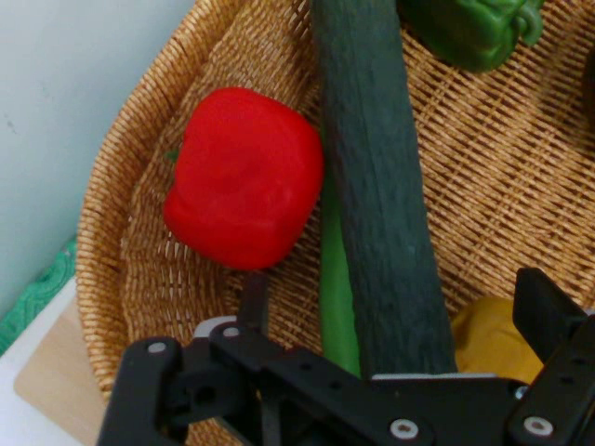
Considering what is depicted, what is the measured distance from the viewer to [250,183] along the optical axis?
229 mm

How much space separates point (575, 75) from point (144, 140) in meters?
0.22

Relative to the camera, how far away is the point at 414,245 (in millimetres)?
210

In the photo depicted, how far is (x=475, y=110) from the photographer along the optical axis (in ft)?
0.97

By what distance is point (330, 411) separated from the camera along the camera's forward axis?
101 mm

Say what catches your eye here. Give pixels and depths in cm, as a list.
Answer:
- red pepper [244, 177]: 22.9 cm
- dark cucumber [377, 186]: 21.6 cm

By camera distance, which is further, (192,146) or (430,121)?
(430,121)

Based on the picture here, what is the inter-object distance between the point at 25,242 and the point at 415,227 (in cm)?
27.7

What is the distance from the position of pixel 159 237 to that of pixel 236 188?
5.8 cm

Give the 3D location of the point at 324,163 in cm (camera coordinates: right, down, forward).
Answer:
(1.2, -2.6, 24.7)

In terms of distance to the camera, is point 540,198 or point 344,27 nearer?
point 344,27

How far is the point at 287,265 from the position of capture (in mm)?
285

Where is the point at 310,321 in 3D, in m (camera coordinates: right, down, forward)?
(0.006, 0.049, 0.278)

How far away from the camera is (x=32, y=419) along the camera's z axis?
0.28 m

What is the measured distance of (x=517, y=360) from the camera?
0.729ft

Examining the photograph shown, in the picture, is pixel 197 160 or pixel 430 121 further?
pixel 430 121

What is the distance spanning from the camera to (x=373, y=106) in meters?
0.22

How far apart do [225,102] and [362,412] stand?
0.16 meters
